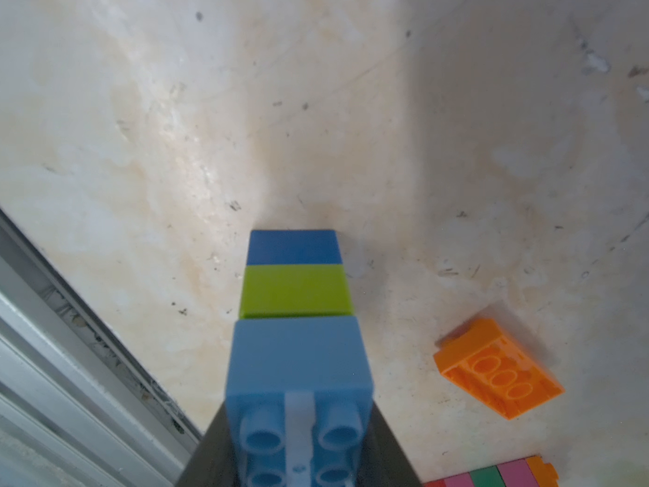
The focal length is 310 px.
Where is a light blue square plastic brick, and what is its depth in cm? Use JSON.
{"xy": [299, 379], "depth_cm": 6.7}
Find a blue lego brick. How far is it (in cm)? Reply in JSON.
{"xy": [274, 247], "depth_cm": 10.5}
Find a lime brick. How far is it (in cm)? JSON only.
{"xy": [302, 290], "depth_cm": 8.9}
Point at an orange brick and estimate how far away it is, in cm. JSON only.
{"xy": [482, 361], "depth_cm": 14.7}
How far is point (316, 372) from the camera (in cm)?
6.8
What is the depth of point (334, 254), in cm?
10.1
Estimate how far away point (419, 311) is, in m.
0.140
